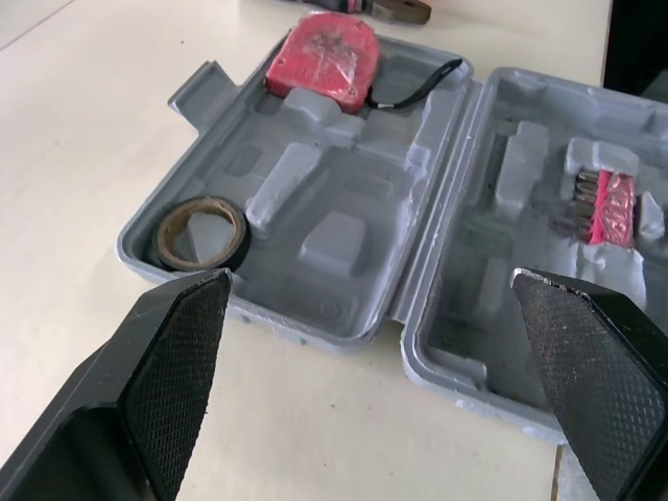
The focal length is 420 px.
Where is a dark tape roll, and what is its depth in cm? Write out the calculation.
Position in the image: (174, 221)
Endpoints: (154, 235), (249, 233)
Span in pixels = √((249 − 154)² + (235 − 233)²) = 95 px
True span ≈ 4.2 cm
Distance from the camera = focal length × true span / span in pixels = 420 × 4.2 / 95 = 18.6 cm
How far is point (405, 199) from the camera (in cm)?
20.6
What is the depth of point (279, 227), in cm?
19.6
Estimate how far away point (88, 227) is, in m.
0.203
